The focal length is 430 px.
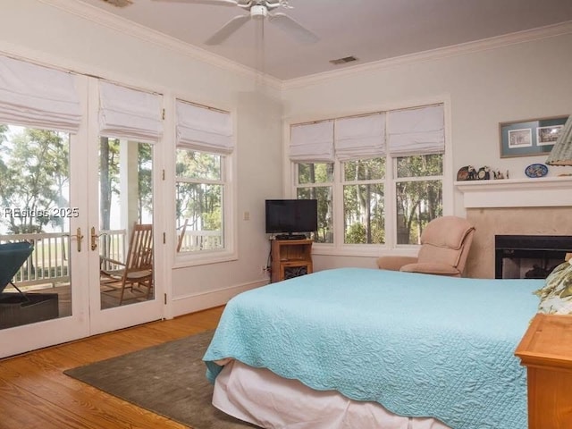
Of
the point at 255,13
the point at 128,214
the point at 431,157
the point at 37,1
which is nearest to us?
the point at 255,13

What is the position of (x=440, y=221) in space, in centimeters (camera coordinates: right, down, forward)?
(164, 7, 454)

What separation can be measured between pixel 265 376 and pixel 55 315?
2317mm

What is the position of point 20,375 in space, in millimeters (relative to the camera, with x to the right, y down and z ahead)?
(-1803, 1094, 2891)

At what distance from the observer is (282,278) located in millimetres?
5344

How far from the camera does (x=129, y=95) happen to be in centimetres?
408

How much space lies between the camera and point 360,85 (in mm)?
5453

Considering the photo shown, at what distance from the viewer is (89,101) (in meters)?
3.77

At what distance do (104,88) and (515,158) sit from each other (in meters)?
4.14

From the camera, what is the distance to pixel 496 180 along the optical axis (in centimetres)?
438

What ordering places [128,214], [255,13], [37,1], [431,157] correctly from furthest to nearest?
[431,157] → [128,214] → [37,1] → [255,13]

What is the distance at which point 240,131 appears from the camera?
5.38m

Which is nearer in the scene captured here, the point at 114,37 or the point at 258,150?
the point at 114,37

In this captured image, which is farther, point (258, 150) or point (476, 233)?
point (258, 150)

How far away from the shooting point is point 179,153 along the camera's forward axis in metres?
4.68

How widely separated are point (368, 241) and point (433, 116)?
172 centimetres

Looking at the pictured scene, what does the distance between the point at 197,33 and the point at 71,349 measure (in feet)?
10.4

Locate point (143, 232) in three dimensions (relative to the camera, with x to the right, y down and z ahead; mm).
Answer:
(-1434, 184, 4289)

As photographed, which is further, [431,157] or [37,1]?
[431,157]

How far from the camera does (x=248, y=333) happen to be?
7.13 feet

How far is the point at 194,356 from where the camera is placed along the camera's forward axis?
324cm

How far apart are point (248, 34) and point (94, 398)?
350cm

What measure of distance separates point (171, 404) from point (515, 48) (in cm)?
466
